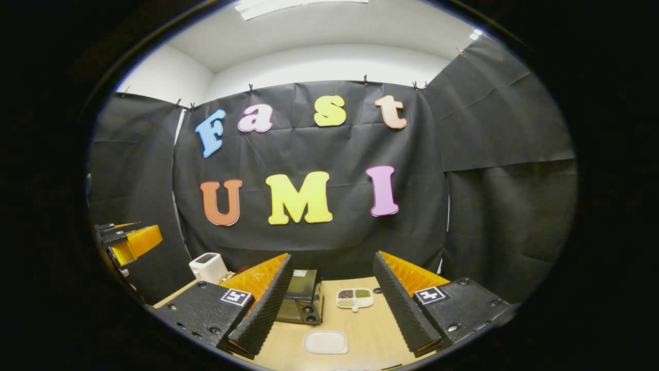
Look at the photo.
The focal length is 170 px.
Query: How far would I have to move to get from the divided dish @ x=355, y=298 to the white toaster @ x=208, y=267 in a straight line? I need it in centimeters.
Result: 72.7 centimeters.
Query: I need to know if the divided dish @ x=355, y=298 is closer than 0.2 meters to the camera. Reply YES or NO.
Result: NO.
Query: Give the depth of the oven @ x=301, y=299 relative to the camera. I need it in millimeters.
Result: 386 millimeters.
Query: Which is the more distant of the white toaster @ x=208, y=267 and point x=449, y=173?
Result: Point x=449, y=173.
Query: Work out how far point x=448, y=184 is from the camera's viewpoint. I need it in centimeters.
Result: 81.7 centimeters.
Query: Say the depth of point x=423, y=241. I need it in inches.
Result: 33.3 inches.
